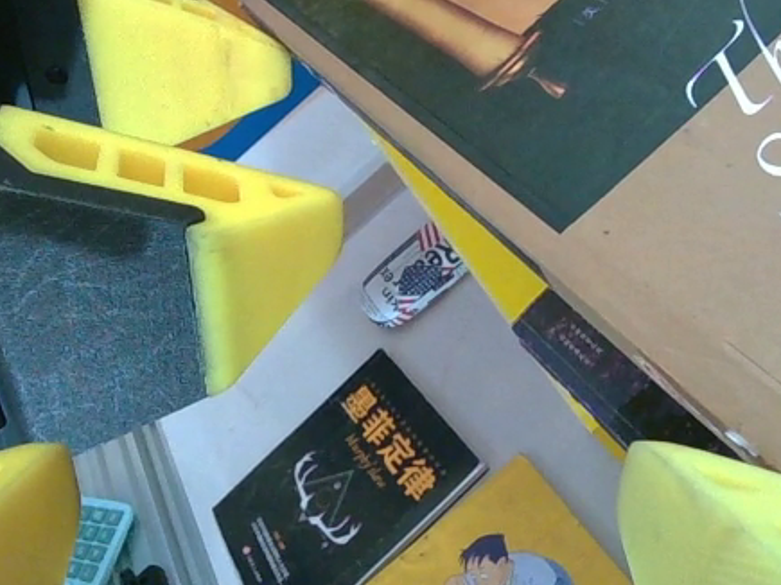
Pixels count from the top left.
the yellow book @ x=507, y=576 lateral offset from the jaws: right: 11.1 cm
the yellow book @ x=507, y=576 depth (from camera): 47.4 cm
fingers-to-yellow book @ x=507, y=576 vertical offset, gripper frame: down: 35.3 cm
